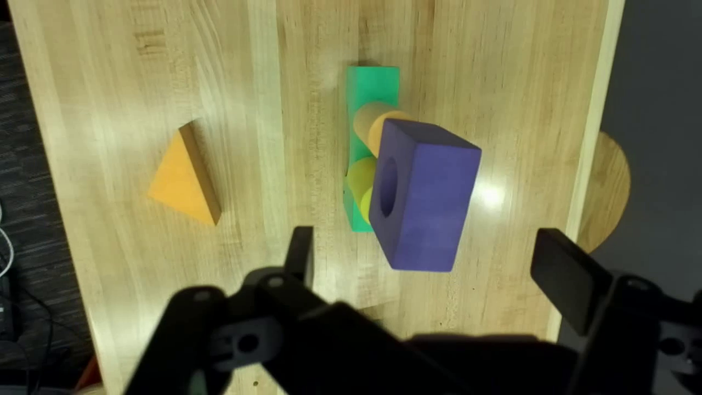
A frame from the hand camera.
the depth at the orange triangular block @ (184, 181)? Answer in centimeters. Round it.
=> 39
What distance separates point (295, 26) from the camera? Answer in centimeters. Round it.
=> 40
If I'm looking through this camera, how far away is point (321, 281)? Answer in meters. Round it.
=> 0.49
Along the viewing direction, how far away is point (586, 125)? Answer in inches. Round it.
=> 19
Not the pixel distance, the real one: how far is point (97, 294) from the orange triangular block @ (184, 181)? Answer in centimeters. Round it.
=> 19
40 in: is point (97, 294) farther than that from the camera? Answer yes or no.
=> No
